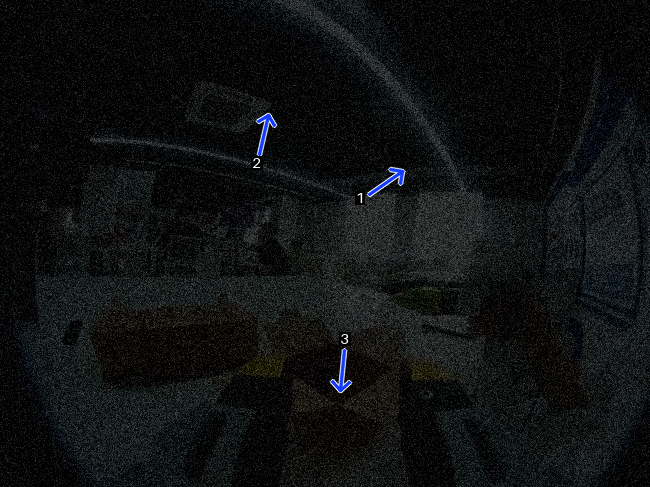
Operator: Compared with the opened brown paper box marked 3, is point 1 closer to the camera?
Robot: nope
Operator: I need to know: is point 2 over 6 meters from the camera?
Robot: nope
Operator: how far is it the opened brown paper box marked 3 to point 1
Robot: approx. 4.34 meters
